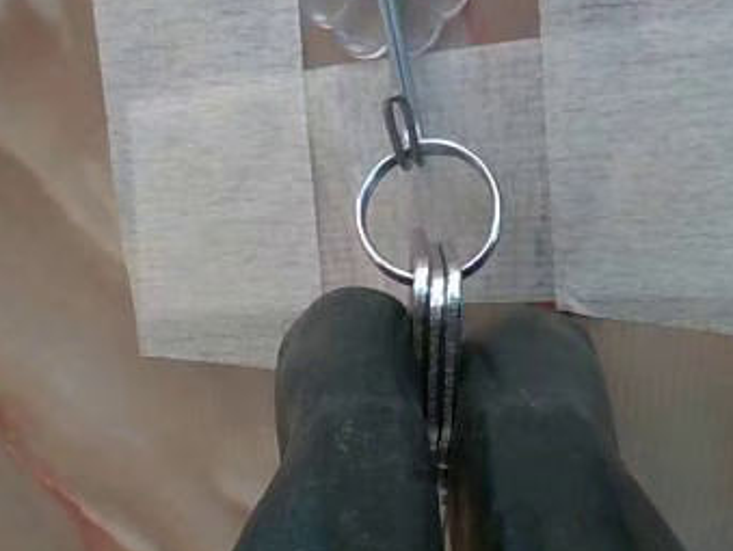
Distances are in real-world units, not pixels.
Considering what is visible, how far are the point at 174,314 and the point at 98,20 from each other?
0.047 m

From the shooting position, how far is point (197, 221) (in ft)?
0.447

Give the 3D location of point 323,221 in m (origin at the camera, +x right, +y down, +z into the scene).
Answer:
(-0.006, -0.008, 0.128)

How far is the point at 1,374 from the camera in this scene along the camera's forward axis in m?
0.162

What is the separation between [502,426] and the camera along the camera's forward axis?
0.253ft

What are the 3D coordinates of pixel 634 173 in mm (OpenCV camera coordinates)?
(34, -13, 111)

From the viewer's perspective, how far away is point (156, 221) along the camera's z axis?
0.457ft

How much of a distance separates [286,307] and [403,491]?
0.071 meters

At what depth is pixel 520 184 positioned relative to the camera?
0.117 metres

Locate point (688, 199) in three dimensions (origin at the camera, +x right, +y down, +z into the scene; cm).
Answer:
(4.0, -0.9, 11.0)

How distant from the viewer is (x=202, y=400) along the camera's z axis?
5.74 inches

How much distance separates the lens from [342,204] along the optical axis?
0.415ft

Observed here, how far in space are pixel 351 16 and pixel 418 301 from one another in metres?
0.041

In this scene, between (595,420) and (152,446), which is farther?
(152,446)

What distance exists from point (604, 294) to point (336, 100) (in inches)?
1.79

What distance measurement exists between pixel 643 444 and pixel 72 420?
0.328 ft

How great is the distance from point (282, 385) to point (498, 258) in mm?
37

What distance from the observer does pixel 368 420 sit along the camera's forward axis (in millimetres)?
75

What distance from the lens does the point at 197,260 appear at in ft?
0.454

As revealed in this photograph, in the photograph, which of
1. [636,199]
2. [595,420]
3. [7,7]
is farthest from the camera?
[7,7]

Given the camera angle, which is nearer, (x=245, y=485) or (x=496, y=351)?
(x=496, y=351)

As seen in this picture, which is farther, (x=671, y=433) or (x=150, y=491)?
(x=150, y=491)

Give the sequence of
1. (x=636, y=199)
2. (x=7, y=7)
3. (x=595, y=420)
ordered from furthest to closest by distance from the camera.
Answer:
(x=7, y=7) > (x=636, y=199) > (x=595, y=420)
